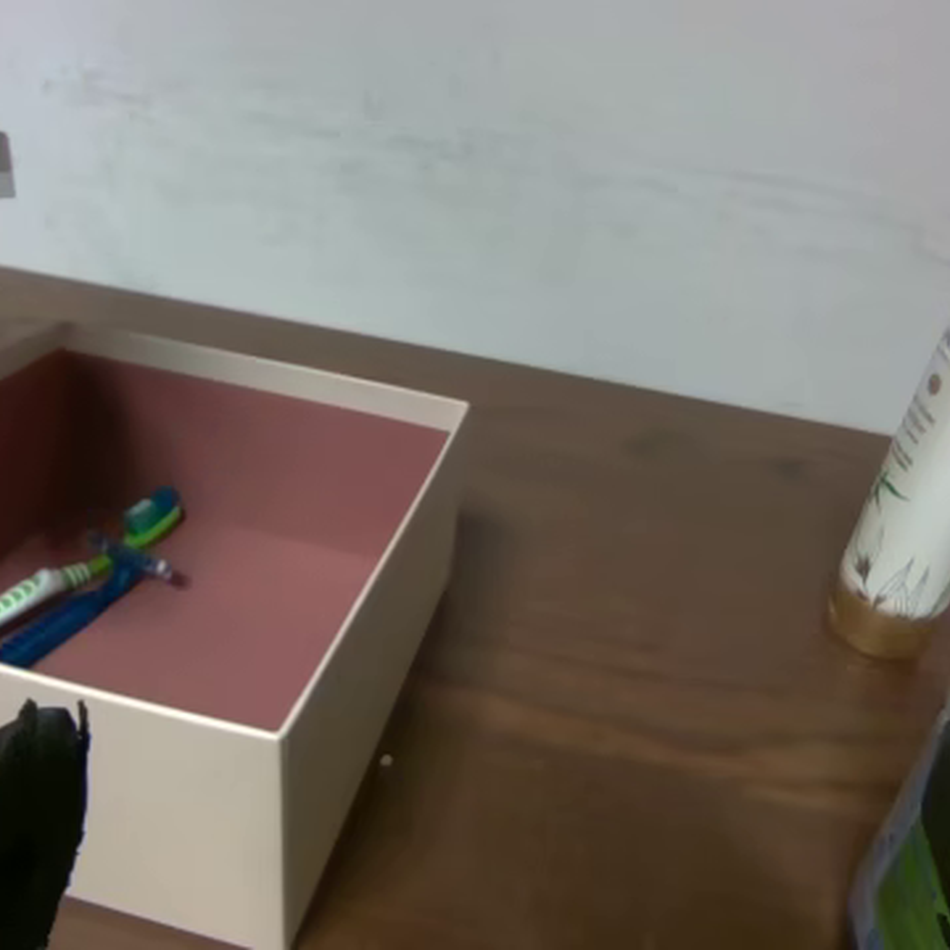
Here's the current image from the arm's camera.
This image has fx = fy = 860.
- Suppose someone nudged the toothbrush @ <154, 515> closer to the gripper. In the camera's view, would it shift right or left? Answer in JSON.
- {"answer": "right"}
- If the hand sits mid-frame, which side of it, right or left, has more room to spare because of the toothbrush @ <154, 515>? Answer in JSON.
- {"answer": "right"}
